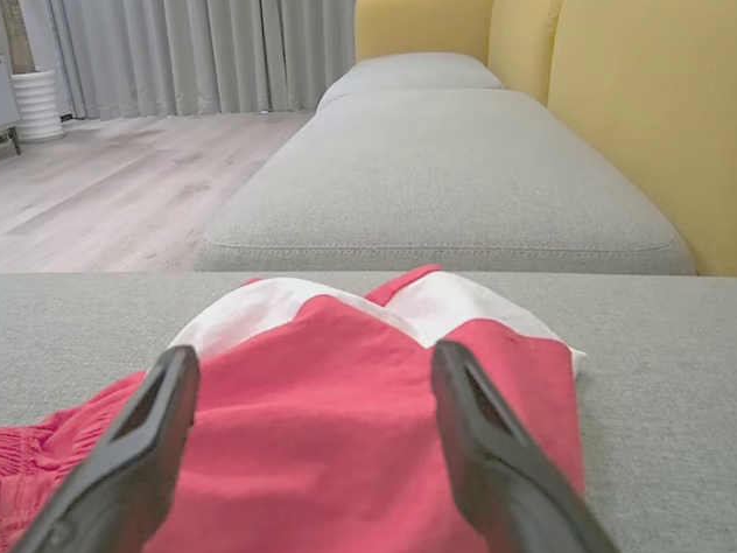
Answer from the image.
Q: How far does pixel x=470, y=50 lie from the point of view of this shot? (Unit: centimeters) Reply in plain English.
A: Looking through the camera, pixel x=470, y=50 is about 269.4 cm away.
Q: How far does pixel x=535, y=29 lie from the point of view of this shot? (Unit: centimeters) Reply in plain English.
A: Looking through the camera, pixel x=535, y=29 is about 168.4 cm away.
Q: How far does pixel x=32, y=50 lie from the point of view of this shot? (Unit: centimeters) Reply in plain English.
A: Looking through the camera, pixel x=32, y=50 is about 310.8 cm away.
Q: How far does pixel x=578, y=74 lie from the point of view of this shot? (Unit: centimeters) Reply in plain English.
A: Looking through the camera, pixel x=578, y=74 is about 126.6 cm away.
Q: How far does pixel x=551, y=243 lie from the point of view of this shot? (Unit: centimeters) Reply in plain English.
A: Looking through the camera, pixel x=551, y=243 is about 61.8 cm away.
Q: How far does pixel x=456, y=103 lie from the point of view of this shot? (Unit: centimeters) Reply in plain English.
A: Looking through the camera, pixel x=456, y=103 is about 128.1 cm away.
